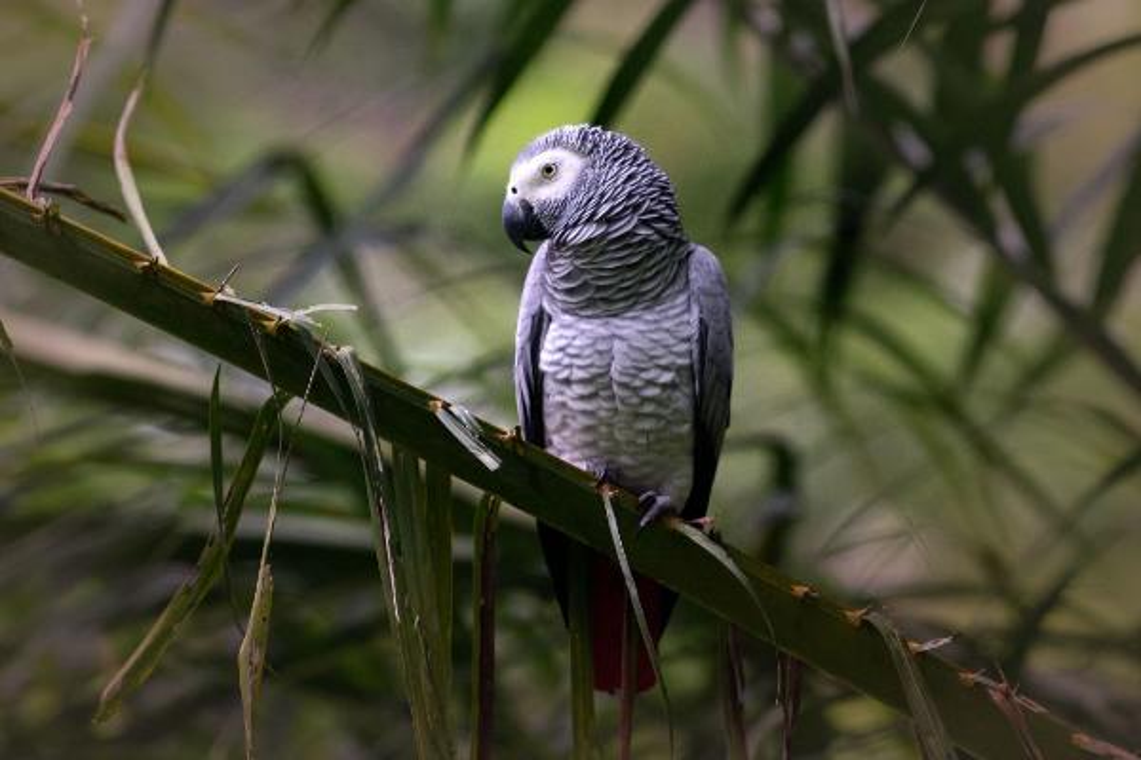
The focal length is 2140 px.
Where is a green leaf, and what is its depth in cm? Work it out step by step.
Location: (202, 572)
Edges: (99, 721), (282, 398)
Size in pixels = √((282 - 99)² + (721 - 398)²) = 371 px
Real size ≈ 20.5 cm
Distance from the camera = focal length × real size / size in pixels = 2140 × 20.5 / 371 = 118.2 cm
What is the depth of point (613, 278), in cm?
150.6
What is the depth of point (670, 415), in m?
1.529
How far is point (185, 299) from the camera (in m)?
1.165
